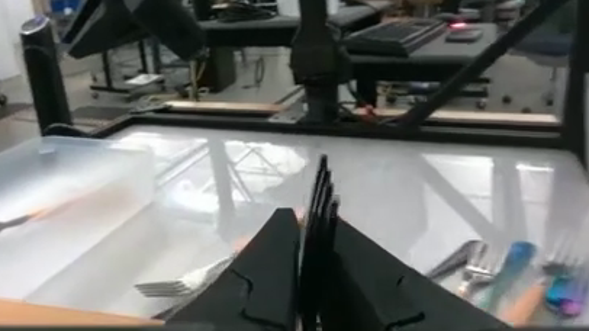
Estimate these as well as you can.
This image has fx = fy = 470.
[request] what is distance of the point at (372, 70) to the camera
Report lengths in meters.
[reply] approximately 1.043 m
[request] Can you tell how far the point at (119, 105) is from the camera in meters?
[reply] approximately 4.363 m
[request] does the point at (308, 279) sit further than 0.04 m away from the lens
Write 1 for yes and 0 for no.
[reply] 1
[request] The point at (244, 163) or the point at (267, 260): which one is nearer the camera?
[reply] the point at (267, 260)
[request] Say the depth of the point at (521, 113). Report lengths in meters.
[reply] approximately 0.789 m
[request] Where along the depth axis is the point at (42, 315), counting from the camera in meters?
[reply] approximately 0.272 m
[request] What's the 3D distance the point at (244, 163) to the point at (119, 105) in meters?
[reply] approximately 4.071 m
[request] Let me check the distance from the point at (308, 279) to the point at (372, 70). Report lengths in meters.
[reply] approximately 0.992 m
